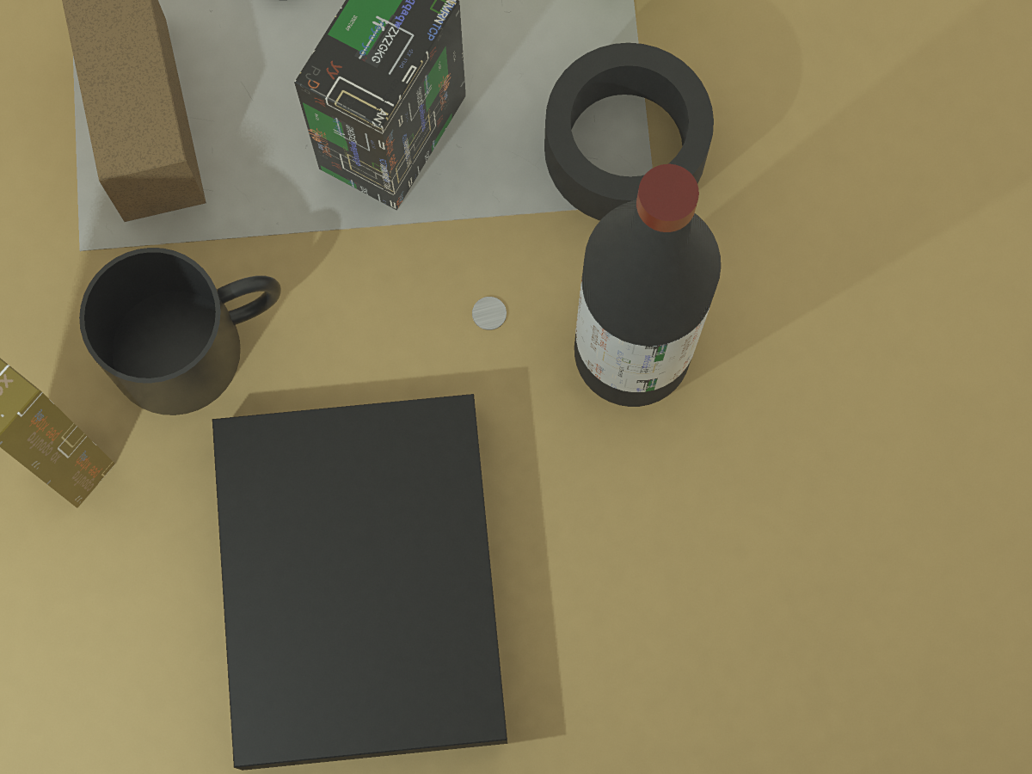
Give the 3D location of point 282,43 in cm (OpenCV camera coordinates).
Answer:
(-15.8, -23.2, 128.0)

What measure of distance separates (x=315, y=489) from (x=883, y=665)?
14.57 inches

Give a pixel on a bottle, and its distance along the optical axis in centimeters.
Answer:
[646, 291], 101.5 centimeters

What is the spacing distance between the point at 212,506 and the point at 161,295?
0.144 m

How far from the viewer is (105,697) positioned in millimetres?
1176

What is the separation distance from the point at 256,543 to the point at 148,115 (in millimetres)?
276

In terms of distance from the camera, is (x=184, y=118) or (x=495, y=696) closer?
(x=495, y=696)

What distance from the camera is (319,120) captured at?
1.159m

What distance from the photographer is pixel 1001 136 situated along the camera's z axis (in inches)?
49.81

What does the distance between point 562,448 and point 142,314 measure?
286 mm

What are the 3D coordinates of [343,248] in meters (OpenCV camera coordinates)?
(-0.113, -0.091, 1.246)

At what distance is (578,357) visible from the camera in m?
1.202

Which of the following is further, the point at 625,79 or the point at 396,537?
the point at 625,79

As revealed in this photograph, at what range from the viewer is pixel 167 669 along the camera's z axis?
1.180m

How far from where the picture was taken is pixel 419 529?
3.812 feet

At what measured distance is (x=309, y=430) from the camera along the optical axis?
117.7cm

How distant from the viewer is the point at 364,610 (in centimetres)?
115.0
